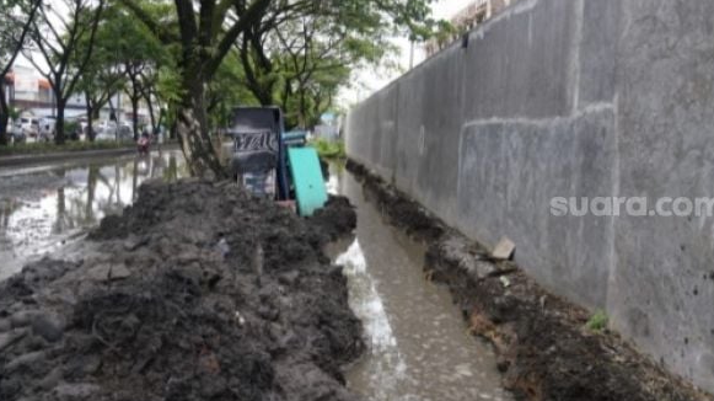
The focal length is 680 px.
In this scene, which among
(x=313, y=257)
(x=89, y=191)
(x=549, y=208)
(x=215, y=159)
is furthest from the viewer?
(x=89, y=191)

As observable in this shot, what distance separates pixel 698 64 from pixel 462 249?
495 cm

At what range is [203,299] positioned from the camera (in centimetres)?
426

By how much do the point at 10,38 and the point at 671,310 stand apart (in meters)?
25.7

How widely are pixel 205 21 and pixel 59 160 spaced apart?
16.0 m

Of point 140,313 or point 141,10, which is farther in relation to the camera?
point 141,10

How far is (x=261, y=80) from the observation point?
24110mm

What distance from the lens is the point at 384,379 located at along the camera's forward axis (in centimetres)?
531

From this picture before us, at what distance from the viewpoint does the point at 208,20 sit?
1222 cm

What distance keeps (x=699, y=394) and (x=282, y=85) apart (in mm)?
30023

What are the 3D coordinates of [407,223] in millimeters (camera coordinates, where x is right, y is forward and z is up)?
(939, 12700, -424)

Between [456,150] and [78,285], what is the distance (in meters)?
6.67

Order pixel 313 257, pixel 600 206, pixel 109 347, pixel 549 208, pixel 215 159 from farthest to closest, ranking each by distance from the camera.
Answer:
pixel 215 159 → pixel 313 257 → pixel 549 208 → pixel 600 206 → pixel 109 347

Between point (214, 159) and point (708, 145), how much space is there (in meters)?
9.80

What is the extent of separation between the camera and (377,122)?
76.7 feet

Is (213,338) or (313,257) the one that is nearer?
(213,338)

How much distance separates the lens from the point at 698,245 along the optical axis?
3.73m

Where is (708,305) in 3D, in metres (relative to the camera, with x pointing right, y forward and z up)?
(1.85, 3.61, -0.55)

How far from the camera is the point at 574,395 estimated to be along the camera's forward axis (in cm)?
428

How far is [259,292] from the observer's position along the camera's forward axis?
5.49 metres

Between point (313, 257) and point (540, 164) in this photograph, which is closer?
point (540, 164)

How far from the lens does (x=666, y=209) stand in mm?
4082

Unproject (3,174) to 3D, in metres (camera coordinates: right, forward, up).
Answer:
(-9.78, 18.66, 0.73)
